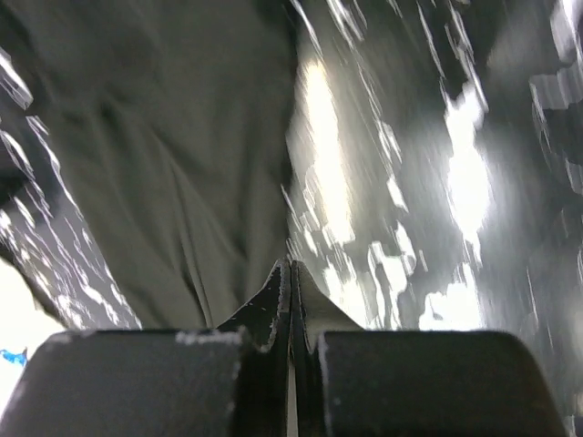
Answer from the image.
Depth to the spot at 472,225, please.
A) 20cm B) 201cm C) 44cm D) 94cm
-> A)
What's the camera's distance to the spot at 277,191?
A) 189cm B) 95cm C) 24cm D) 48cm
-> C)
camera to the spot at 230,173 distance pls
A) 15cm B) 25cm
-> B)
Estimate the distance between the camera and the spot at 294,208.
A) 16cm B) 11cm C) 7cm D) 24cm
-> D)
Can you tell how far the spot at 316,280 is from the camera?
A) 78cm B) 28cm C) 46cm
-> B)
Guess how far the spot at 533,182 is from the lens.
A) 18cm B) 38cm
-> A)
